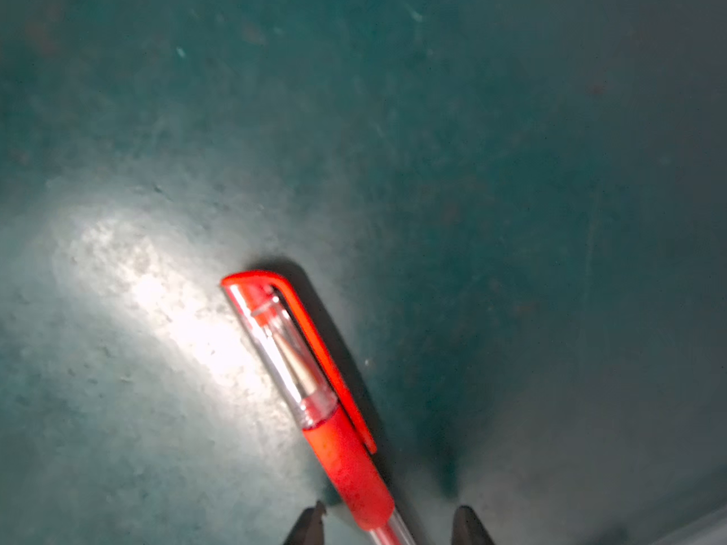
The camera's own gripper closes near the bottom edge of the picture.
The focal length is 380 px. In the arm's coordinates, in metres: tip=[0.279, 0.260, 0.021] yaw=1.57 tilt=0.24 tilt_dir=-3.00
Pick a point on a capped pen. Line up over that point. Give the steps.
Capped pen: at (345, 461)
Where the gripper would land: (381, 529)
Offset right in the image ≈ -0.009 m
Offset up in the image ≈ 0.018 m
Image right, in the arm's axes = (cos(yaw), sin(yaw)) = (cos(1.57), sin(1.57)) = (0.001, 1.000)
Image up, in the arm's axes = (-sin(yaw), cos(yaw)) = (-1.000, 0.001)
Move = offset right · image right + offset up · image up = -0.009 · (0.001, 1.000) + 0.018 · (-1.000, 0.001) = (-0.018, -0.009) m
New position = tip + move = (0.279, 0.260) + (-0.018, -0.009) = (0.261, 0.251) m
Distance to move = √((-0.018)² + (-0.009)²) = 0.02012 m
Lined up to begin with (within 0.02 m)? 0.02012 ≥ 0.02, so no
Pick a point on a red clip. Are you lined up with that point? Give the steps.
Red clip: at (325, 363)
Where the gripper would land: (381, 529)
Offset right in the image ≈ -0.014 m
Offset up in the image ≈ 0.040 m
Image right, in the arm's axes = (cos(yaw), sin(yaw)) = (cos(1.57), sin(1.57)) = (0.001, 1.000)
Image up, in the arm's axes = (-sin(yaw), cos(yaw)) = (-1.000, 0.001)
Move = offset right · image right + offset up · image up = -0.014 · (0.001, 1.000) + 0.040 · (-1.000, 0.001) = (-0.040, -0.014) m
New position = tip + move = (0.279, 0.260) + (-0.040, -0.014) = (0.239, 0.246) m
Distance to move = √((-0.040)² + (-0.014)²) = 0.042 m
Lined up (within 0.02 m)? 0.042 ≥ 0.02, so no
